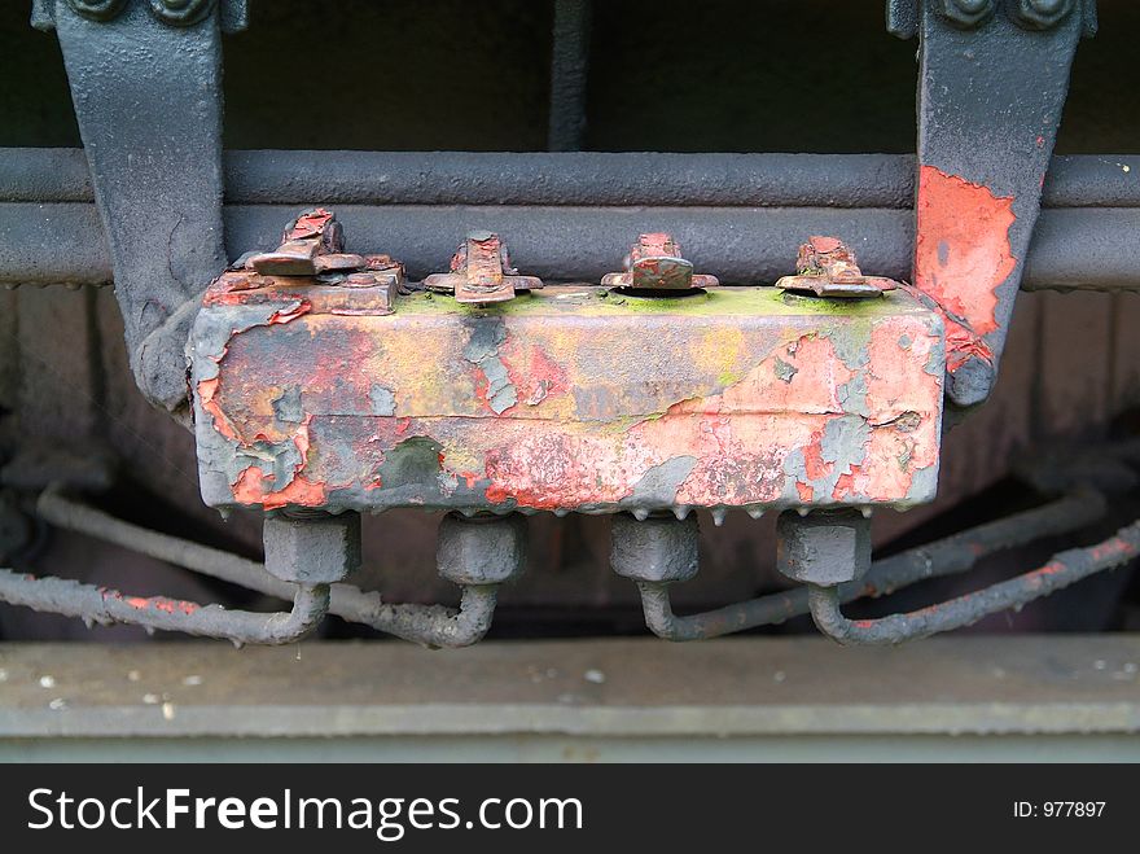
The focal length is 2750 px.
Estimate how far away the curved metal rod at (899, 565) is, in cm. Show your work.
Opposite edges: (642, 566), (1101, 515)
Real size ≈ 16.0 cm
Size in the image = √((1101 - 642)² + (566 - 515)²) = 462 px
Depth = focal length × real size / size in the image = 2750 × 16.0 / 462 = 95.2 cm
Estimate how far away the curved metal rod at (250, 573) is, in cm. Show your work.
Opposite edges: (37, 512), (518, 547)
Real size ≈ 16.6 cm
Size in the image = √((518 - 37)² + (547 - 512)²) = 482 px
Depth = focal length × real size / size in the image = 2750 × 16.6 / 482 = 94.7 cm
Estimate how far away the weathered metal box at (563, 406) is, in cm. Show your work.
Opposite edges: (192, 392), (943, 411)
Real size ≈ 20.8 cm
Size in the image = √((943 - 192)² + (411 - 392)²) = 751 px
Depth = focal length × real size / size in the image = 2750 × 20.8 / 751 = 76.2 cm
